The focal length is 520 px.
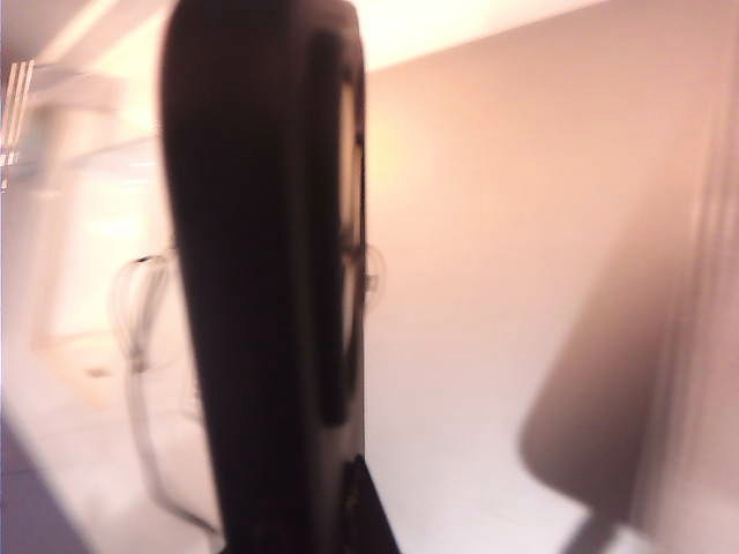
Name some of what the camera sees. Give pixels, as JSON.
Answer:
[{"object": "phone", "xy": [267, 290]}]

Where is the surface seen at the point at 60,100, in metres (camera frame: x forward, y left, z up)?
(0.684, 0.409, 0.226)

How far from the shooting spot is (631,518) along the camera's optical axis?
16.3 cm

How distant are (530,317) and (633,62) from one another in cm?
9.5

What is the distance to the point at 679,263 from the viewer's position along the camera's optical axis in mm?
161

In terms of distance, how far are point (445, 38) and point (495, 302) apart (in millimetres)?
134

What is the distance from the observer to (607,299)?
6.92 inches

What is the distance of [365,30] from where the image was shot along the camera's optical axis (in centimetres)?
30.6

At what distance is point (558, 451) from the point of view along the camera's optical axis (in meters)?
0.182

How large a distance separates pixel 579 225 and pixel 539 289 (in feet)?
0.087

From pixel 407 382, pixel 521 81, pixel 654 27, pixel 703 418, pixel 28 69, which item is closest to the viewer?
pixel 703 418

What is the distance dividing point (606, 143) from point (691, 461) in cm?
10.5

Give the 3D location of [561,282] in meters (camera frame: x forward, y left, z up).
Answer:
(0.188, -0.066, -0.002)

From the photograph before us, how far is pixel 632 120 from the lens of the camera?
0.582 feet

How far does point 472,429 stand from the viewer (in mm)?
209

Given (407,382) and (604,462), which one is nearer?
(604,462)

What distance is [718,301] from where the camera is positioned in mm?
154

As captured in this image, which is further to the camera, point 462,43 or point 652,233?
point 462,43
